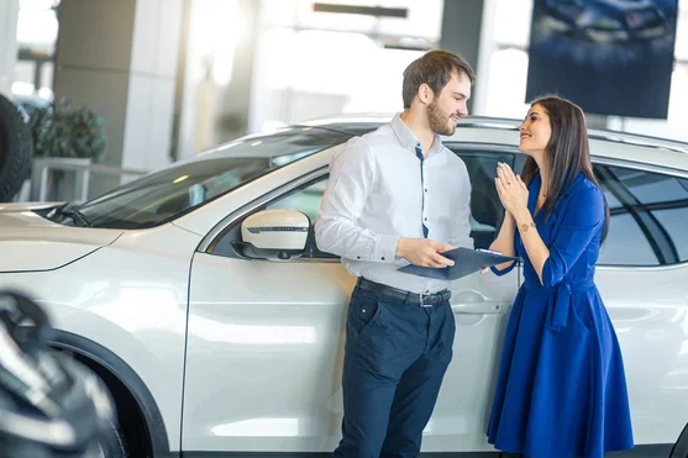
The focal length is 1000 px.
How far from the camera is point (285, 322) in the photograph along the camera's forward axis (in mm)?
3186

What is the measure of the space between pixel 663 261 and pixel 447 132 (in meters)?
0.98

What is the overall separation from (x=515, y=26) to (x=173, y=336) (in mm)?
15737

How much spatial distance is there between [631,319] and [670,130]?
16.1 m

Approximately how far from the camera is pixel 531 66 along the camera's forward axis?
15123mm

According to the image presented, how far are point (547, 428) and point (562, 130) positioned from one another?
3.15 ft

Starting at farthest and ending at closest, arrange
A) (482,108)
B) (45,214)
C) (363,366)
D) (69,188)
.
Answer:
(482,108), (69,188), (45,214), (363,366)

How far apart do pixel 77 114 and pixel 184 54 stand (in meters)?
5.20

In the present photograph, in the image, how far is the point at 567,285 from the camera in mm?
3190

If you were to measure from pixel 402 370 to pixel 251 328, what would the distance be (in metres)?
0.49

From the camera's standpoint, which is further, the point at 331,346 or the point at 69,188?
the point at 69,188

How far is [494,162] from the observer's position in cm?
353

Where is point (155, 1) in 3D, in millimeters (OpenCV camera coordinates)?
(-2399, -2885, 12782)

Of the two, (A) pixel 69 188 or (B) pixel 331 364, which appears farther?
(A) pixel 69 188

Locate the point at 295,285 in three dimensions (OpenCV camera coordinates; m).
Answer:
(-0.15, 0.18, 3.22)

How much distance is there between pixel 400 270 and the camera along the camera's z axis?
3035mm

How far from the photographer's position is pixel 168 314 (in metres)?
3.10

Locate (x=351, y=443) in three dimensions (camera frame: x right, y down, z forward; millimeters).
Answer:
(23, 656, 3062)

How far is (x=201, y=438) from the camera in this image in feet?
10.4

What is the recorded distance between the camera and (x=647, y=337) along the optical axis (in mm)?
3400

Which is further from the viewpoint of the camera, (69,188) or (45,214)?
(69,188)

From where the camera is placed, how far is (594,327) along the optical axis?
3195 mm

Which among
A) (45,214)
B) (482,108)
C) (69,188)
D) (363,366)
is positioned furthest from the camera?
(482,108)
